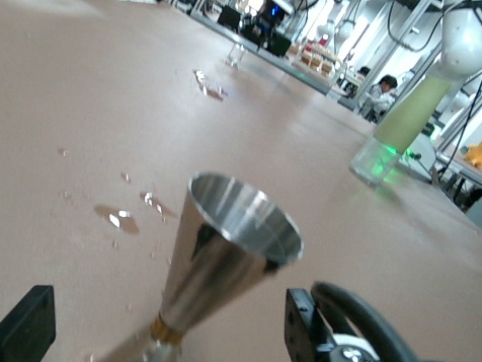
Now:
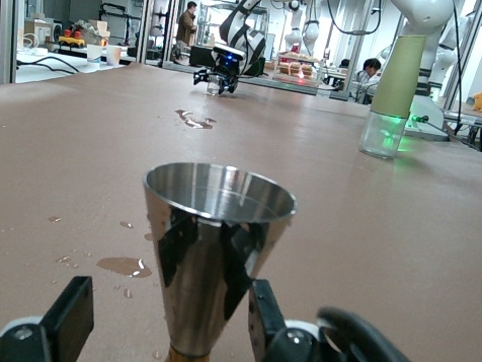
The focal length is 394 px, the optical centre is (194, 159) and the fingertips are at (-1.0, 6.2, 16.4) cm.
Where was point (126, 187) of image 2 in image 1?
[131, 138]
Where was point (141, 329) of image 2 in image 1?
[120, 280]
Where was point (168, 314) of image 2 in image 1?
[169, 291]
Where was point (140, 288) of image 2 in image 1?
[126, 243]
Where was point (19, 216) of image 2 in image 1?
[32, 138]
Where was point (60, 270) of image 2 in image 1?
[60, 204]
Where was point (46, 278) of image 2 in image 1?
[47, 208]
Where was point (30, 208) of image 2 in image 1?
[43, 133]
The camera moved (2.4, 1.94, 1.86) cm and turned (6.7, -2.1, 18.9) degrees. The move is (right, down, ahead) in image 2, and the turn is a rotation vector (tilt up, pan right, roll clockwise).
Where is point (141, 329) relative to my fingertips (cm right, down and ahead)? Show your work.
In image 1: (120, 280)
Lens distortion: small
With the camera's turn undone = (120, 280) rotated by (-6.7, 2.1, -18.9) degrees = (184, 347)
Shift in x = 184 - 141 = 43 px
Pixels from centre = 184 - 194 = -10 px
Depth = (focal length × move right - pixels from centre × move ahead) / shift = (394 × 2.4 - (-10) × 1.86) / 43 = (945.6 - (-18.6)) / 43 = 964.2 / 43 = 22.4 cm
Right of the camera = (x - centre x) × depth / focal length = (141 - 194) × 22.4 / 394 = -3.0 cm
Down from the camera = (y - centre y) × depth / focal length = (329 - 159) × 22.4 / 394 = 9.7 cm
Offset = (right, down, depth) - fingertips = (-3.0, 9.7, 22.4) - (-1.0, 6.2, 16.4) = (-2.0, 3.5, 6.0) cm
Is that point where the fingertips would close? no
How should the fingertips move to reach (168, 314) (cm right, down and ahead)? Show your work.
In image 1: (169, 291)
Lens distortion: small
With the camera's turn undone = (169, 291) rotated by (-6.7, 2.1, -18.9) degrees = (236, 342)
Shift in x = 236 - 168 = 68 px
Pixels from centre = 236 - 194 = 42 px
Depth = (focal length × move right - pixels from centre × move ahead) / shift = (394 × 2.4 - 42 × 1.86) / 68 = (945.6 - 78.12) / 68 = 867.48 / 68 = 12.8 cm
Right of the camera = (x - centre x) × depth / focal length = (168 - 194) × 12.8 / 394 = -0.8 cm
Down from the camera = (y - centre y) × depth / focal length = (314 - 159) × 12.8 / 394 = 5.0 cm
Offset = (right, down, depth) - fingertips = (-0.8, 5.0, 12.8) - (-1.0, 6.2, 16.4) = (0.2, -1.2, -3.6) cm
Is that point where the fingertips would close? maybe
